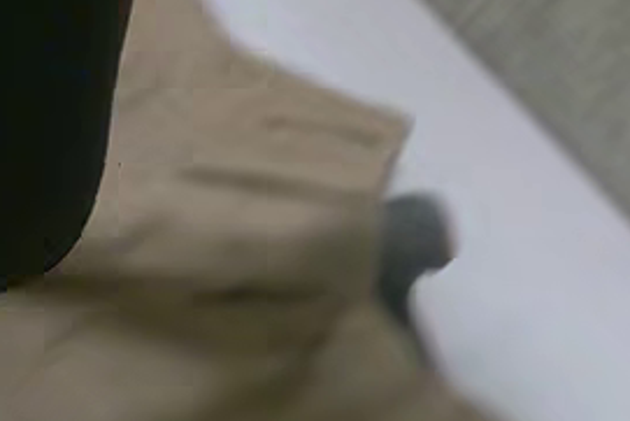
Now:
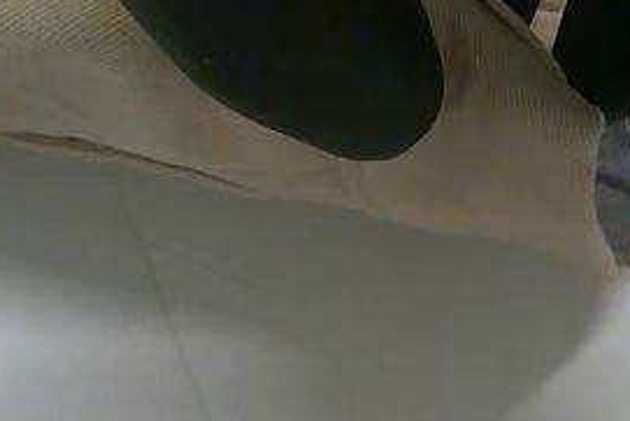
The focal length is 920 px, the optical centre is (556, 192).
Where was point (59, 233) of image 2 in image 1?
out of view
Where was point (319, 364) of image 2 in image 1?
out of view
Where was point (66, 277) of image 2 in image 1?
out of view
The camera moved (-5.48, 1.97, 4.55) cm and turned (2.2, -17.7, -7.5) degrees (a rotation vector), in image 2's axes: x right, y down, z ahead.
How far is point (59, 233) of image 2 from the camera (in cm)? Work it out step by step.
Match in image 1: out of view, so can't triangulate
Depth by eye ≈ 18.2 cm
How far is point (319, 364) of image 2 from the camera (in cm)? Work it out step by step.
Match in image 1: out of view, so can't triangulate
Depth by eye ≈ 19.9 cm
